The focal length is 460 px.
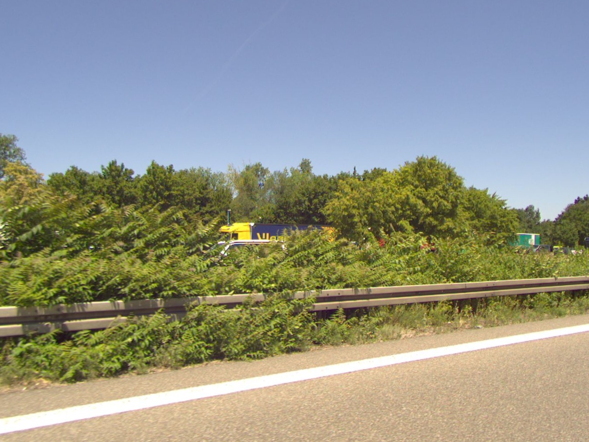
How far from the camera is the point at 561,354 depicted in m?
6.18

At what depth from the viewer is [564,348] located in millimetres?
6603

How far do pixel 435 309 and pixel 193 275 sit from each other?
14.5 feet

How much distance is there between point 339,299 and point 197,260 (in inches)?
90.3

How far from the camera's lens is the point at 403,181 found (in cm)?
4953

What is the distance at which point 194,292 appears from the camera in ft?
19.5

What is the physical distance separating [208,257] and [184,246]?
0.48 metres

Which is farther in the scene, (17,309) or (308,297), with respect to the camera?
(308,297)

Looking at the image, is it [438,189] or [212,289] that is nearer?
[212,289]

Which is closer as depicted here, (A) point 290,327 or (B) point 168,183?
(A) point 290,327

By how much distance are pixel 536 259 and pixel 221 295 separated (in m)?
8.02

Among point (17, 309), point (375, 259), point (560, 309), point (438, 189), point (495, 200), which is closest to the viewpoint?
point (17, 309)

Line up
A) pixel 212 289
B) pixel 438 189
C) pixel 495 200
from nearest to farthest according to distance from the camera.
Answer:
pixel 212 289
pixel 438 189
pixel 495 200

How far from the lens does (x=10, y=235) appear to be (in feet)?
19.4

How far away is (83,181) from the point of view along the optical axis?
51.8m

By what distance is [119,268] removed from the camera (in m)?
5.50

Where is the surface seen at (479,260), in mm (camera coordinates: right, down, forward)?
(3627, 745, 9352)

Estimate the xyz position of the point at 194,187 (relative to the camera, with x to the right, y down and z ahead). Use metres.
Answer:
(-13.84, -4.39, 62.68)

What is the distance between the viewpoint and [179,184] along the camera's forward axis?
6151 centimetres

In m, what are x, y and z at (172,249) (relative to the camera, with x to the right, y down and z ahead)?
(-1.74, 0.38, 6.43)

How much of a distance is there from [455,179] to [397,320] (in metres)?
39.5

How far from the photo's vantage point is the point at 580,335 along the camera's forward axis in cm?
746

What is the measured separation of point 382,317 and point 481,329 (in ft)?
5.04
